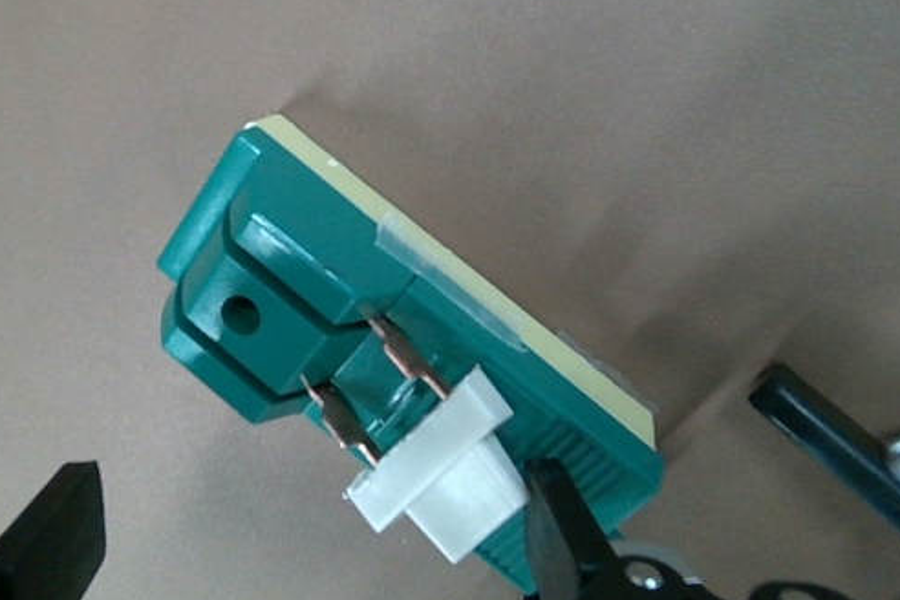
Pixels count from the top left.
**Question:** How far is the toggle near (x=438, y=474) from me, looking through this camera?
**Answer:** About 138 millimetres.

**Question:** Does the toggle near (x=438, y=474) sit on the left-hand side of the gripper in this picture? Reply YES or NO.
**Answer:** NO.

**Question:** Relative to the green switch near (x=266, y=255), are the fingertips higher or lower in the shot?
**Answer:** Lower.

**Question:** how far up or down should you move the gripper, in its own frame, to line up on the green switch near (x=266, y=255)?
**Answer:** Up: 54 millimetres.

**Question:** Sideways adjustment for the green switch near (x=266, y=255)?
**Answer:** Left: 8 millimetres.

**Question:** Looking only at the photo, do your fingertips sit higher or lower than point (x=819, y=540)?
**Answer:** Higher.

